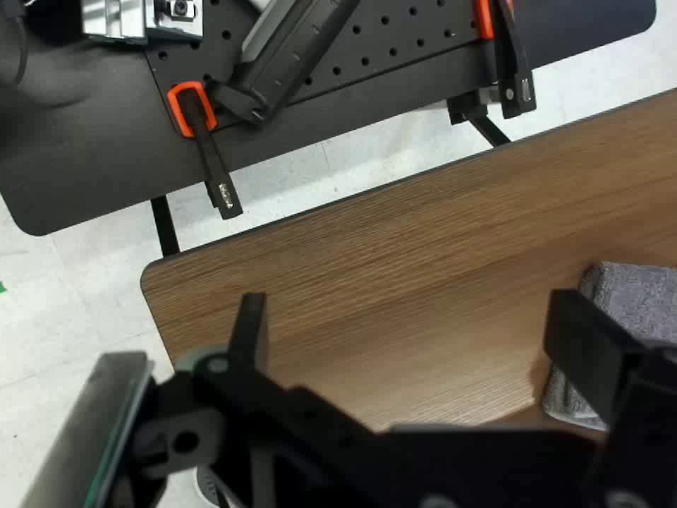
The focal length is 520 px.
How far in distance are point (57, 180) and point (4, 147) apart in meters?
0.043

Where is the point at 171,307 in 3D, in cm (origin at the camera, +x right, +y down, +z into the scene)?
(-15.1, 4.8, 46.4)

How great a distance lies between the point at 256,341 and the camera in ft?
0.427

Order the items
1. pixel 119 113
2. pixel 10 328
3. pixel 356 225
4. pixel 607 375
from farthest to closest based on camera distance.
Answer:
pixel 10 328 → pixel 356 225 → pixel 119 113 → pixel 607 375

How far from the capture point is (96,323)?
116.0 cm

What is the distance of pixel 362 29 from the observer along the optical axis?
430 millimetres

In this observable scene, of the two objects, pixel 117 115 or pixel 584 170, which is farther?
pixel 584 170

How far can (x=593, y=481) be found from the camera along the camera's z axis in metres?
0.074

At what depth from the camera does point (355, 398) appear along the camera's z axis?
1.808 feet

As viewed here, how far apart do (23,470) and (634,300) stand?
1318 mm

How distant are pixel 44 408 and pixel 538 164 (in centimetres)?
118.1

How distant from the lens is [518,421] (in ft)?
2.027

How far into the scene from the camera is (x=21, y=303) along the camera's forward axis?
1.109 meters

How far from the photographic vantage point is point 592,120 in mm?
543

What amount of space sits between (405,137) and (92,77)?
3.073ft

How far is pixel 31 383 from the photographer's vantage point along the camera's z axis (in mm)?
1156

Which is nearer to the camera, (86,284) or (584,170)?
(584,170)

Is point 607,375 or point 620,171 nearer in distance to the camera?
point 607,375

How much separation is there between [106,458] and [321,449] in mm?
38

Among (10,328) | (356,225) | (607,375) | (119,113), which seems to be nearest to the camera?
(607,375)

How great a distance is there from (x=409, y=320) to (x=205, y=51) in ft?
1.048

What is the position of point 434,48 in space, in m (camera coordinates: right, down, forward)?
(0.083, -0.178, 0.451)

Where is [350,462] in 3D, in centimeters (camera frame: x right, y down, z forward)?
(0.2, 3.3, 8.1)
